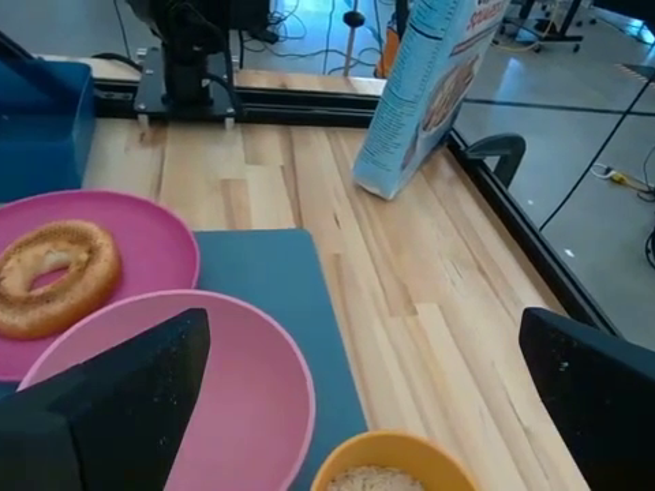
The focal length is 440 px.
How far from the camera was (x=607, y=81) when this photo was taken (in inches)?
143.16

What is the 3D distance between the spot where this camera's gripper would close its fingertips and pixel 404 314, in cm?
29.2

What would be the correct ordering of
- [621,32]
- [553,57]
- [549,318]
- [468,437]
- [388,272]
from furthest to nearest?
[621,32], [553,57], [388,272], [468,437], [549,318]

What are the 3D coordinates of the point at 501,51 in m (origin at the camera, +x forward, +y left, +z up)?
(3.783, -1.494, 1.668)

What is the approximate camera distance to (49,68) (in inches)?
19.52

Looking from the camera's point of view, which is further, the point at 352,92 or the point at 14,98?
the point at 352,92

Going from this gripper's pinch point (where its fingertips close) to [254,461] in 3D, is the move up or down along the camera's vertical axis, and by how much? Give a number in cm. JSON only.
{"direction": "down", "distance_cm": 10.2}

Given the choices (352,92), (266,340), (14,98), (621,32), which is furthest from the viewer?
(621,32)

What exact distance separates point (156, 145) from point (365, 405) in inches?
15.14

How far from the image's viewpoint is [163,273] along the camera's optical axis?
1.194 ft

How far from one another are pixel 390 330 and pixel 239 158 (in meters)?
0.283

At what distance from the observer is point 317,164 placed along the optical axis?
1.794ft

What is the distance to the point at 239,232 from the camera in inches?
17.04

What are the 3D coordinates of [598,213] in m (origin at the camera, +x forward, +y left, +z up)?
(2.112, -1.303, 0.154)

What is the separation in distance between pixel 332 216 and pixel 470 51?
8.65 inches

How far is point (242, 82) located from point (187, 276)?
0.426 m

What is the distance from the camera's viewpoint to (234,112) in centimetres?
56.6

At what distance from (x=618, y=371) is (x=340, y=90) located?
69.4 centimetres

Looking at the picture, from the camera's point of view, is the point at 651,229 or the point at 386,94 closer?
the point at 386,94

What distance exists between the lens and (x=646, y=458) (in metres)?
0.071

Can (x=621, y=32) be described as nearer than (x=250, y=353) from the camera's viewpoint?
No

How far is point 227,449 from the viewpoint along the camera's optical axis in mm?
263

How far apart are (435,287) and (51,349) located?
31.5 cm

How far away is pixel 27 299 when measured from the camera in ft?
1.014

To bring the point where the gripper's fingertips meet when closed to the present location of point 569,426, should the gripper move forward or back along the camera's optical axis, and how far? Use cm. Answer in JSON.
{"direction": "back", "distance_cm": 2.0}

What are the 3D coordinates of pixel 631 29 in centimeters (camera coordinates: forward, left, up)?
(455.4, -315.2, 224.4)

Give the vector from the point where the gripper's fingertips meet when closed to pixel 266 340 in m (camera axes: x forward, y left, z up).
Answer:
(0.164, 0.048, -0.039)
